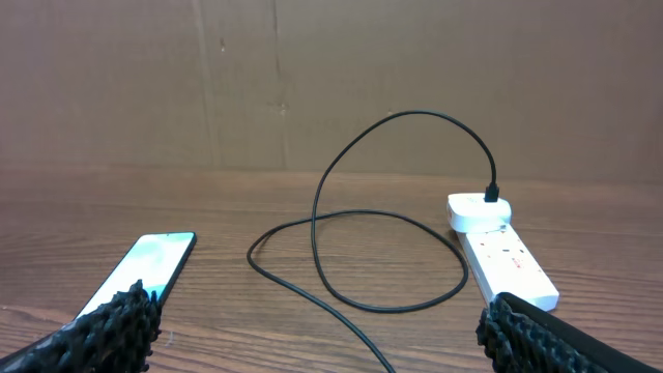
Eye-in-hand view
remaining stroke from the gripper tips to the power strip - 20 cm
the power strip L/R of the fingertips - right
required lateral move for the phone - left
